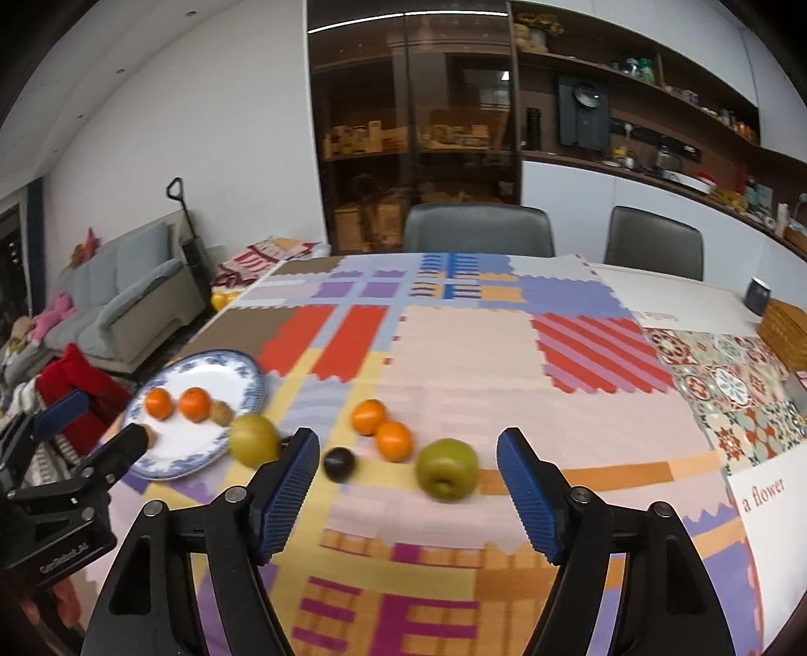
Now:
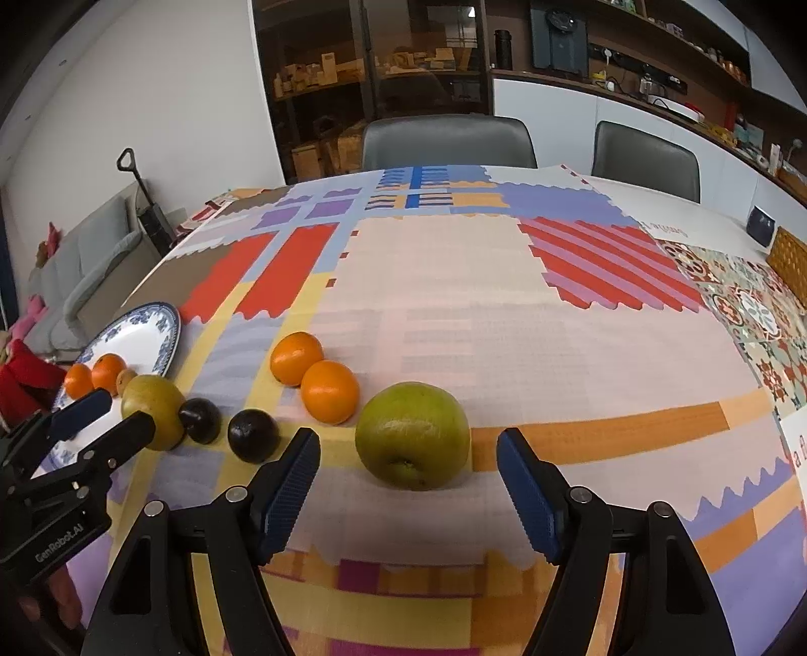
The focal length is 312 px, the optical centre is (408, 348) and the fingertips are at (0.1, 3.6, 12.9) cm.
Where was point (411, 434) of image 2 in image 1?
[448, 465]
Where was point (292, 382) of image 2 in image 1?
[366, 432]
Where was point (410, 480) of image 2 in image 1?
[446, 493]
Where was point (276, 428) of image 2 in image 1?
[357, 462]
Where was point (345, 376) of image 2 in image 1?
[405, 432]
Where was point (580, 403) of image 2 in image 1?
[555, 459]
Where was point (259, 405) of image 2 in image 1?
[344, 445]
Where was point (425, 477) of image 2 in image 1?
[455, 491]
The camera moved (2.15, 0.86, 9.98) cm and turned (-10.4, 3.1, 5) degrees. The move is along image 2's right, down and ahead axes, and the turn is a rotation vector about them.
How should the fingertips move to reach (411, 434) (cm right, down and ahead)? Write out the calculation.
Match in image 1: (448, 465)
Lens distortion: too large to triangulate
Depth by eye ≈ 11.2 cm
Right of the camera = (x - centre x) · depth / focal length = (411 - 408) · 11.2 / 312 = 0.1 cm
Down from the camera = (y - centre y) · depth / focal length = (434 - 348) · 11.2 / 312 = 3.1 cm
From the fingertips = (right, down, depth) - fingertips = (0.1, 3.1, 11.2) - (0.1, 3.6, 12.9) = (0.0, -0.5, -1.7) cm
Would the fingertips close on that exact spot? yes
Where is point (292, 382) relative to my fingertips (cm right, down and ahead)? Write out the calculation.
Match in image 1: (366, 432)
Lens distortion: too large to triangulate
Depth by eye ≈ 17.5 cm
Right of the camera ≈ -6.9 cm
Down from the camera ≈ 2.1 cm
From the fingertips = (right, down, depth) - fingertips = (-6.9, 2.1, 17.5) - (0.1, 3.6, 12.9) = (-7.0, -1.5, 4.6) cm
Would the fingertips close on that exact spot? no
